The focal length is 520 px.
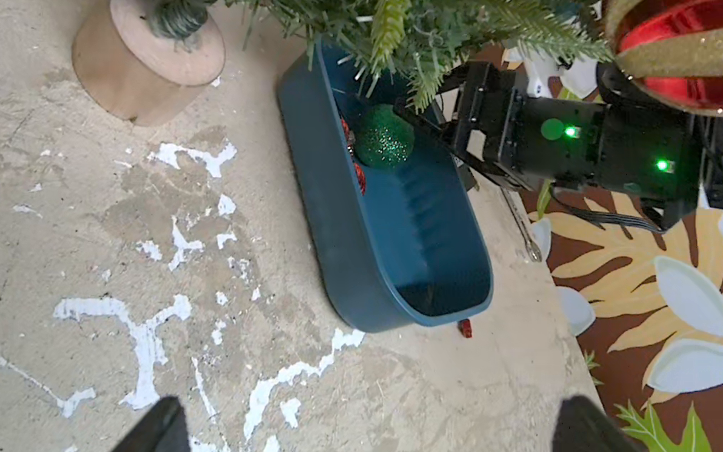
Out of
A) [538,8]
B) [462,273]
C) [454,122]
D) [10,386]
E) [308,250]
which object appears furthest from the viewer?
[462,273]

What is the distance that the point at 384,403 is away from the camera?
0.404m

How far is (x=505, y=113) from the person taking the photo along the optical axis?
35.1 centimetres

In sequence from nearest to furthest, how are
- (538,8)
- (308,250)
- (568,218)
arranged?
(538,8)
(308,250)
(568,218)

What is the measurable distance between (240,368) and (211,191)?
0.107 meters

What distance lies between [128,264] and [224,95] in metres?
0.148

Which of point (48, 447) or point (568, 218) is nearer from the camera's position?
point (48, 447)

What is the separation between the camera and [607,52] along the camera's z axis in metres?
0.202

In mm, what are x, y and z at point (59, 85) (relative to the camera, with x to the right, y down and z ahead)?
(-173, -77, 292)

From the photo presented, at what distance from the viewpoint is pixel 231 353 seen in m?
0.323

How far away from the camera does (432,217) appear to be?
510 millimetres

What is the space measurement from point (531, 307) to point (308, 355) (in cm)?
38.2

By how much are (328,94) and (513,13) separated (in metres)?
0.209

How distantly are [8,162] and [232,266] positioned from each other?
0.444 ft

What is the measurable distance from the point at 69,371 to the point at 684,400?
73.0 cm

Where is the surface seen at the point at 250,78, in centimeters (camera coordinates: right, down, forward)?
(-9.1, -11.6, 41.5)

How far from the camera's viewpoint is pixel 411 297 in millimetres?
469

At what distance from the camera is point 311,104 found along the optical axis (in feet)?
1.298

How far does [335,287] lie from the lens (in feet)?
1.269

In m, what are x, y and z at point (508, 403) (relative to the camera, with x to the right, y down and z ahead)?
(0.146, 0.159, 0.538)

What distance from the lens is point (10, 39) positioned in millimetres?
279

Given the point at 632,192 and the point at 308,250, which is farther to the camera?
the point at 308,250

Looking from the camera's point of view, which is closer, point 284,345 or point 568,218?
point 284,345
